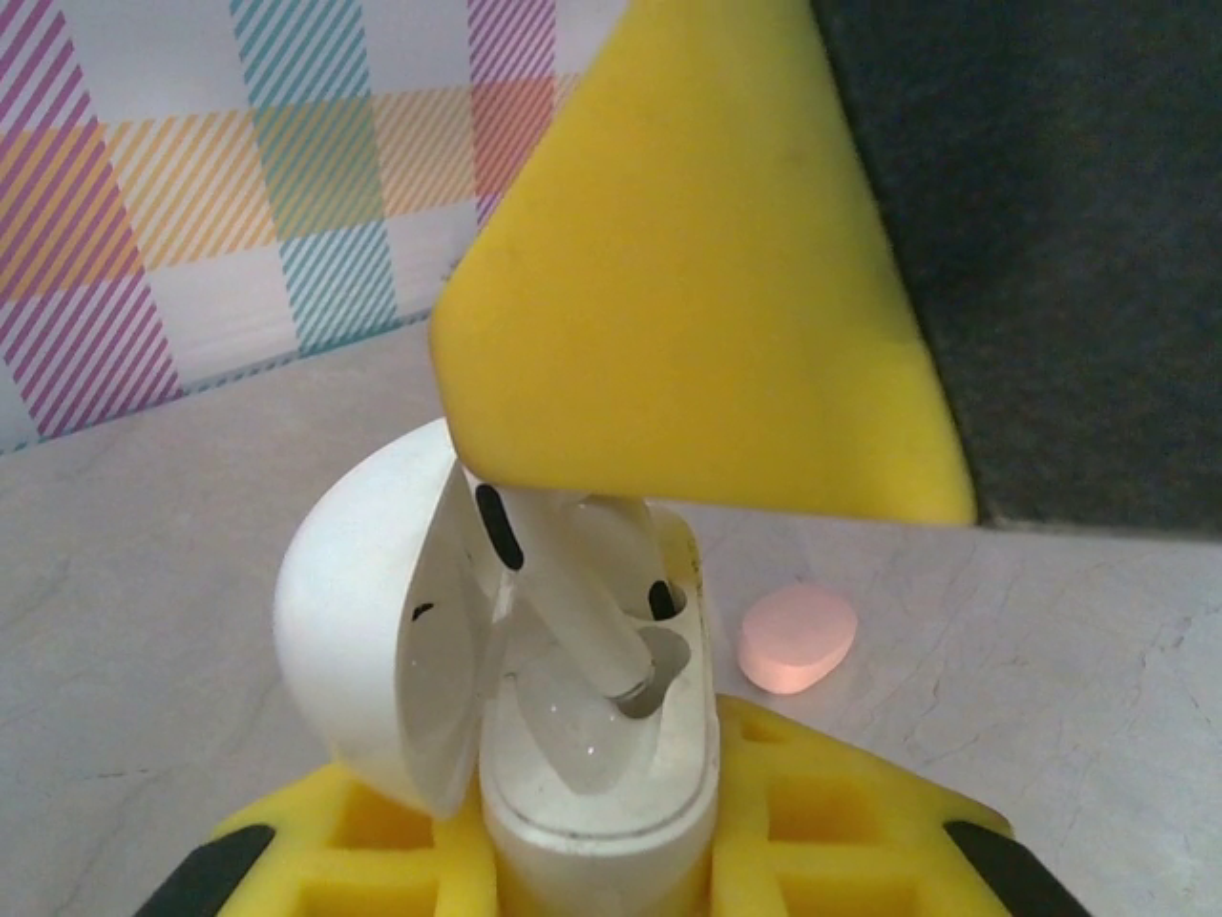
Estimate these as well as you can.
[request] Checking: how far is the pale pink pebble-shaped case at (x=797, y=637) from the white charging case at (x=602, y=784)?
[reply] Roughly 29.3 centimeters
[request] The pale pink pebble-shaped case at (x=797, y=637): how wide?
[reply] Roughly 5.9 centimeters
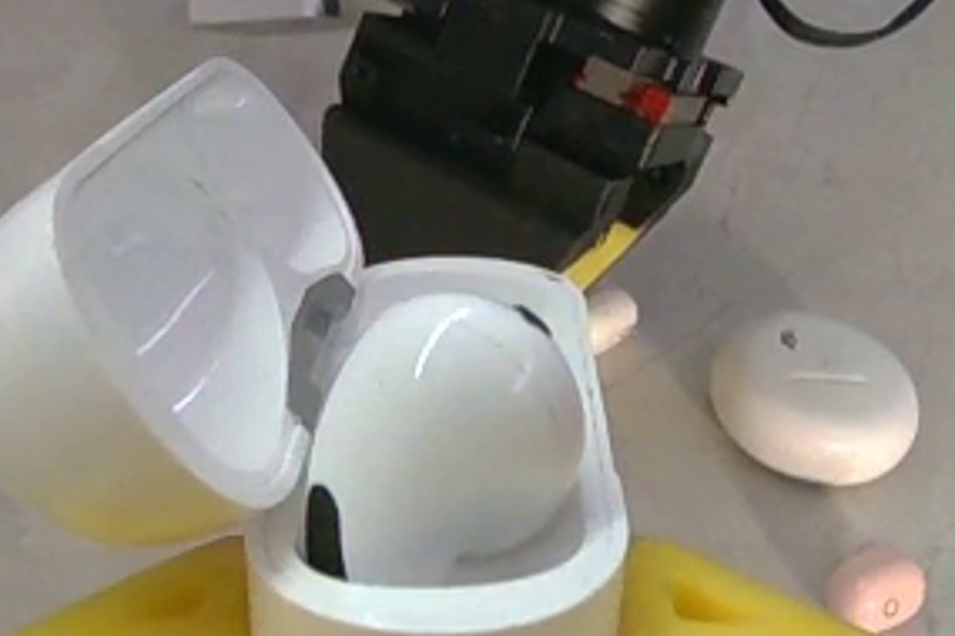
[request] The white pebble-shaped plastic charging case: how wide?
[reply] Roughly 4.8 centimeters
